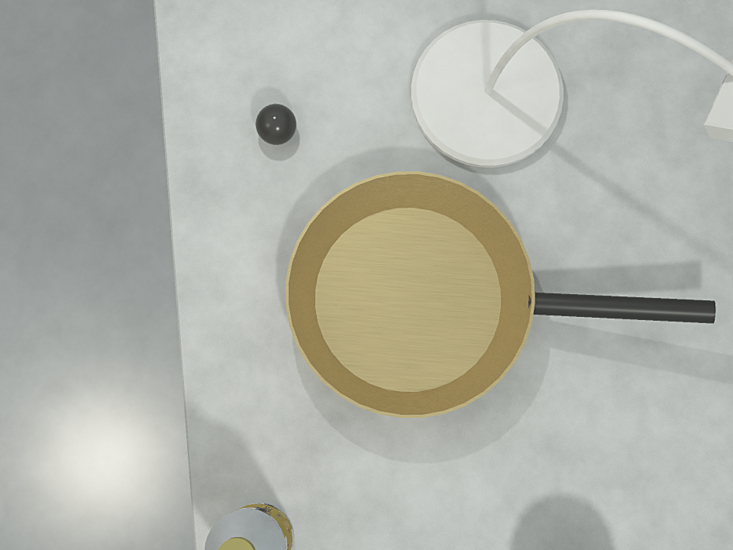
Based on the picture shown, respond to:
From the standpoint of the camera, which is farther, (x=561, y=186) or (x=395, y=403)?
(x=561, y=186)

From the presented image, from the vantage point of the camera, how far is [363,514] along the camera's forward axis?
1.003 metres

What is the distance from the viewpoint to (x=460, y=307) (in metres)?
1.035

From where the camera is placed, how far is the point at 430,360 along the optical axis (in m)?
1.025

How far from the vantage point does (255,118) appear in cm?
107.0

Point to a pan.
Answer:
(427, 296)

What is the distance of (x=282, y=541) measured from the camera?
2.819 ft

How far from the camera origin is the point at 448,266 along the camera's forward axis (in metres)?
1.042

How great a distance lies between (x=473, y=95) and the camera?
1058 millimetres

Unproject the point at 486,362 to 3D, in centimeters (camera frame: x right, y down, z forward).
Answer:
(11.7, 8.5, 101.3)

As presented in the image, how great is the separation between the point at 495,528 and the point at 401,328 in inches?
8.42

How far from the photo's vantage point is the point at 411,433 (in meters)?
1.017

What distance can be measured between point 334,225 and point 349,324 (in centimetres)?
9.9

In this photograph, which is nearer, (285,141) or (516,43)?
(516,43)

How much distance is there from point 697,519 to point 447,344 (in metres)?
0.294

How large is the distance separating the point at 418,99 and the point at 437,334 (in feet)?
0.785

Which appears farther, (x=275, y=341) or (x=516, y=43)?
(x=275, y=341)

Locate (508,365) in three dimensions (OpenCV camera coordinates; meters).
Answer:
(0.134, 0.086, 0.985)
